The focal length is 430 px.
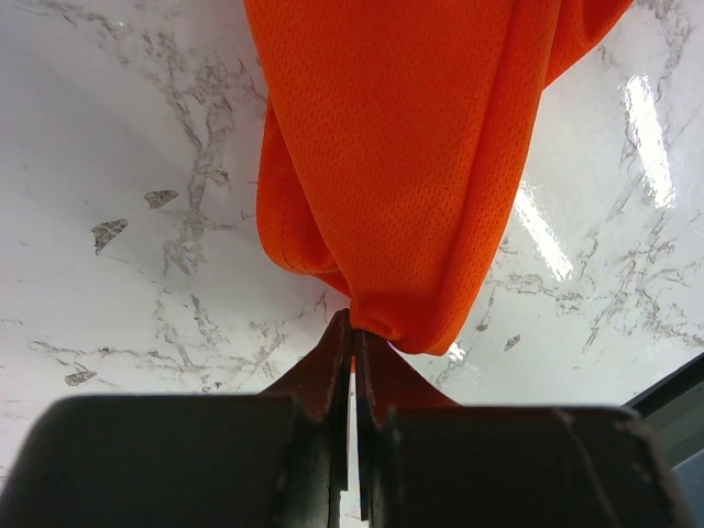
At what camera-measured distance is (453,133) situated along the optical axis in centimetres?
9.8

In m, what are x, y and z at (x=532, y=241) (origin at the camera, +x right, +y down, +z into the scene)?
(0.074, -0.010, 0.182)

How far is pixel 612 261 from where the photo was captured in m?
0.204

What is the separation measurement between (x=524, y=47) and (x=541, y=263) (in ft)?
0.383

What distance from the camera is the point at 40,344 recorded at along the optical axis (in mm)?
145

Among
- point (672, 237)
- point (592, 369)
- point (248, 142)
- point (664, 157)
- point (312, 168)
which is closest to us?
point (312, 168)

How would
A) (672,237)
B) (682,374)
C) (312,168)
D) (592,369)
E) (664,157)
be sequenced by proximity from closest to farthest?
(312,168) → (664,157) → (672,237) → (592,369) → (682,374)

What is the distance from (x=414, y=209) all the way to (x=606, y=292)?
16.2 centimetres

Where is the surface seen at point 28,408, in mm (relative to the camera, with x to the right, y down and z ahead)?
(-122, 53, 158)

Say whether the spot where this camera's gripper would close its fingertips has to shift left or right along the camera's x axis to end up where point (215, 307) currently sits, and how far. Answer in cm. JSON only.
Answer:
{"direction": "left", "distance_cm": 5.0}

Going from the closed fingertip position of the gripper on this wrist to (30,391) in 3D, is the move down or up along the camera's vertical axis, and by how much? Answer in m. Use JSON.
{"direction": "down", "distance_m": 0.027}

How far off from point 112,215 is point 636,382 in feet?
1.029

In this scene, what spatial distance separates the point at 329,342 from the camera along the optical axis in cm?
11.1

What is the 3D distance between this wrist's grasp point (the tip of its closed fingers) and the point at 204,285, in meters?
0.053

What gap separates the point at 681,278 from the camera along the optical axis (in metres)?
0.229

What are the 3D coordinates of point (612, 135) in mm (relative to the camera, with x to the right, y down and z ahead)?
(97, -49, 163)

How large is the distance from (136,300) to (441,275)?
0.338 feet

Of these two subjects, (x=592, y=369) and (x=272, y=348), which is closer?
(x=272, y=348)

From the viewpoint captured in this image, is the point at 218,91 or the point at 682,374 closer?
the point at 218,91

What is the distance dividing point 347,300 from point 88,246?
9.0 centimetres

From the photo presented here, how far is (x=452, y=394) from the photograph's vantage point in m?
0.229

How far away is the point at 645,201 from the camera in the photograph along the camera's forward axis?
188mm

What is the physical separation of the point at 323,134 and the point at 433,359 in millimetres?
139

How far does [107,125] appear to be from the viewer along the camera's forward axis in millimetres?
114

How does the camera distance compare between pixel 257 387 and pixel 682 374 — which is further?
pixel 682 374

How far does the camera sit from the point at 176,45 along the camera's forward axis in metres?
0.109

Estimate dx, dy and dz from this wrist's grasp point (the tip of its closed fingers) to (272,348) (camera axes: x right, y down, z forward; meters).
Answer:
(-0.033, 0.015, 0.025)
